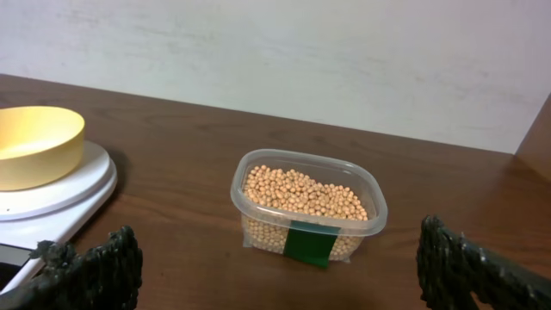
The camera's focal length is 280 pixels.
depth to the scale @ 64,187:
28.8 cm
depth to the bowl @ 35,141:
33.0 cm
depth to the tub @ 301,203:
29.5 cm
